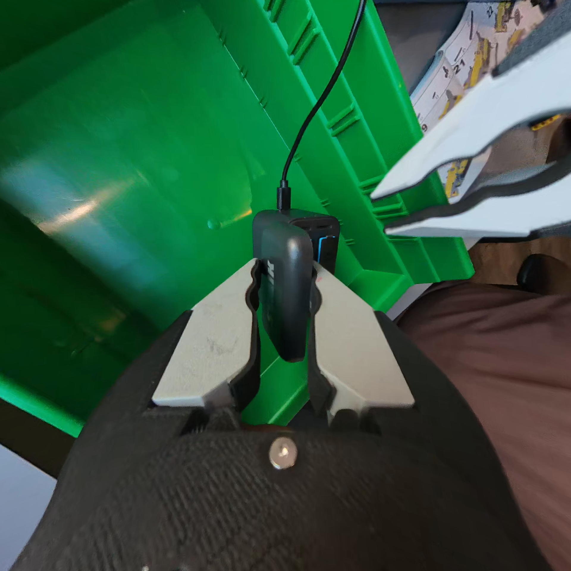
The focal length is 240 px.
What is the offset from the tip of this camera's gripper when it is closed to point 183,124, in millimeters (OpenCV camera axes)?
(-73, -101, 21)

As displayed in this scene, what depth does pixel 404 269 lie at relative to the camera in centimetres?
21.4

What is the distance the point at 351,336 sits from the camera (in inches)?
3.25

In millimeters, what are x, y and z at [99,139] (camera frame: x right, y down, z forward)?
(-121, -94, 155)

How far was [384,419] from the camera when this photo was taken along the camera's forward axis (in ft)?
0.195

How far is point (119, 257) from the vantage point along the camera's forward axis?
0.556 feet

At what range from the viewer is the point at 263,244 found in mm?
129

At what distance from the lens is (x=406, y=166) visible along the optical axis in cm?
12.3

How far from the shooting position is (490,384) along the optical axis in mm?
294

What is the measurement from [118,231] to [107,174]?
3.7 cm

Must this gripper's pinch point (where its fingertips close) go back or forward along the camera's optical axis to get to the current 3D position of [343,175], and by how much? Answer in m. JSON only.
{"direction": "forward", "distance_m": 0.031}

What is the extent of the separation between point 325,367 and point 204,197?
165mm

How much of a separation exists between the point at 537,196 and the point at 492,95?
0.150 ft

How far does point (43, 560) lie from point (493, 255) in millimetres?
2001

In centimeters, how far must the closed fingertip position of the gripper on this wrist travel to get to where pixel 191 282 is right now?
8.5

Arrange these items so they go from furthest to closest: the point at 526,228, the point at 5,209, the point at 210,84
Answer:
the point at 210,84 > the point at 5,209 > the point at 526,228

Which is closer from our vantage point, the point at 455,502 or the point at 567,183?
the point at 455,502

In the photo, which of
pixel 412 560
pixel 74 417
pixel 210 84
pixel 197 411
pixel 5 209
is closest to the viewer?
pixel 412 560

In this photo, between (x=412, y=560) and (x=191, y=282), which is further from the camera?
(x=191, y=282)

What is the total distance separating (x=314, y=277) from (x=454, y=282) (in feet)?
1.437

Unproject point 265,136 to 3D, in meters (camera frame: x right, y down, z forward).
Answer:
(-0.017, -0.122, 0.197)

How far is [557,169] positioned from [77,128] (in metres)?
0.254

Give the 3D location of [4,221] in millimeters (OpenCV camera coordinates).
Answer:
(-158, -36, 135)

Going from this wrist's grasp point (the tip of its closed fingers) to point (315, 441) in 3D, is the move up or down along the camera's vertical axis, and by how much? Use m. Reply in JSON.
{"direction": "down", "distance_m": 0.049}

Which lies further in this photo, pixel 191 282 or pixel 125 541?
pixel 191 282

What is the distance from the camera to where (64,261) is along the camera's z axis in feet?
0.508

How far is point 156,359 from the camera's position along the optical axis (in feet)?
0.244
